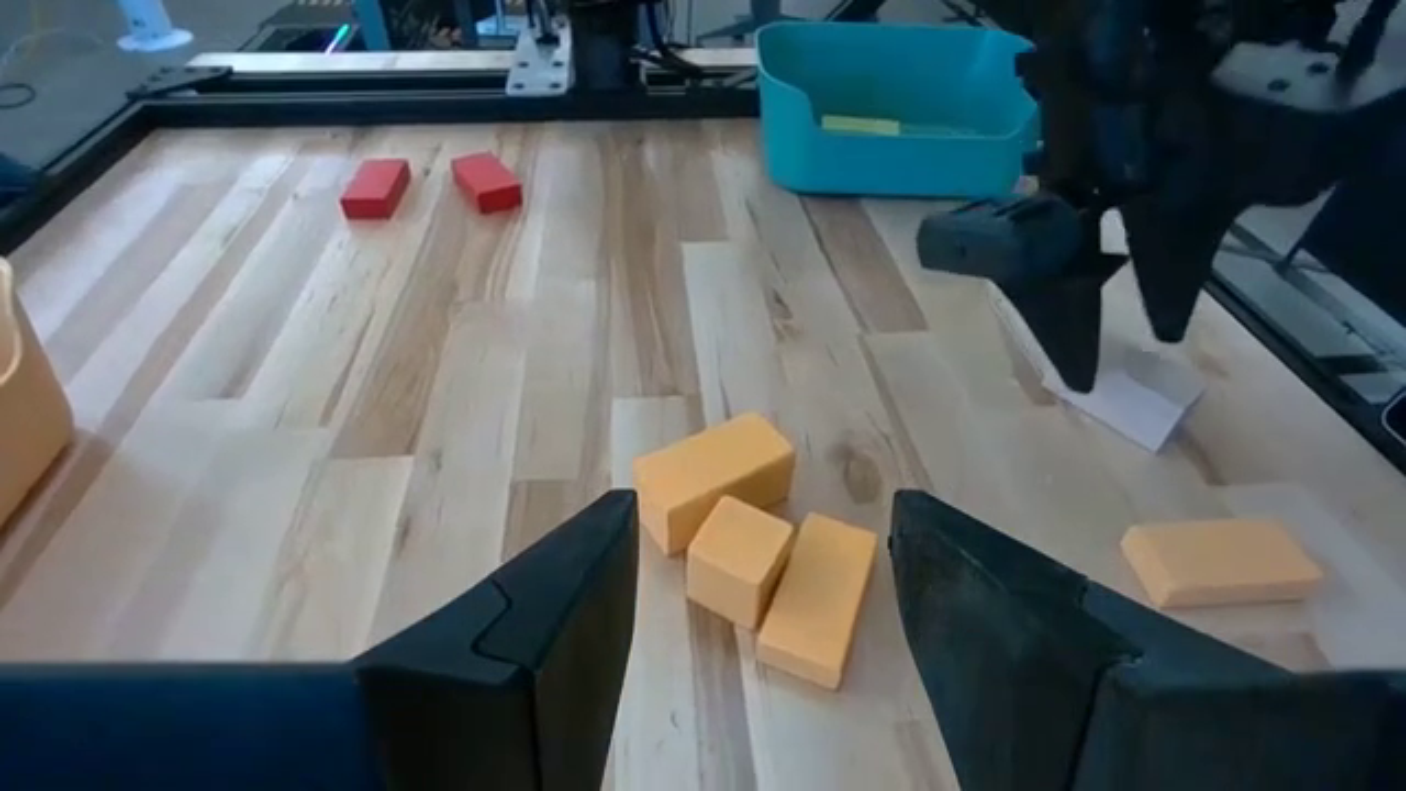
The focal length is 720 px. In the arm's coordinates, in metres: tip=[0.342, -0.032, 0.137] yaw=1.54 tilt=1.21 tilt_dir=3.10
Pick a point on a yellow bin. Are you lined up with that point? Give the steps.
Yellow bin: pixel (36, 416)
Spot straight below the gripper: below the picture
Offset right in the picture ≈ -0.284 m
Offset up in the picture ≈ 0.144 m
Picture right, in the arm's axes = (cos(yaw), sin(yaw)) = (cos(1.54), sin(1.54)) = (0.031, 1.000)
Picture up, in the arm's axes = (-sin(yaw), cos(yaw)) = (-1.000, 0.031)
Move = offset right × picture right + offset up × picture up = -0.284 × (0.031, 1.000) + 0.144 × (-1.000, 0.031) = (-0.153, -0.280) m
Goal = tip + move = (0.342, -0.032) + (-0.153, -0.280) = (0.189, -0.312) m
Length of the move = √((-0.153)² + (-0.280)²) = 0.319 m
Lined up (within 0.02 m)? 0.319 ≥ 0.02, so no
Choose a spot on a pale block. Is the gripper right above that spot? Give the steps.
Pale block: pixel (739, 548)
Spot straight below the gripper: below the picture
Offset right in the picture ≈ 0.001 m
Offset up in the picture ≈ 0.084 m
Picture right, in the arm's axes = (cos(yaw), sin(yaw)) = (cos(1.54), sin(1.54)) = (0.031, 1.000)
Picture up, in the arm's axes = (-sin(yaw), cos(yaw)) = (-1.000, 0.031)
Move = offset right × picture right + offset up × picture up = 0.001 × (0.031, 1.000) + 0.084 × (-1.000, 0.031) = (-0.084, 0.004) m
Goal = tip + move = (0.342, -0.032) + (-0.084, 0.004) = (0.258, -0.028) m
Length of the move = √((-0.084)² + 0.004²) = 0.084 m
Lined up (within 0.02 m)? 0.084 ≥ 0.02, so no
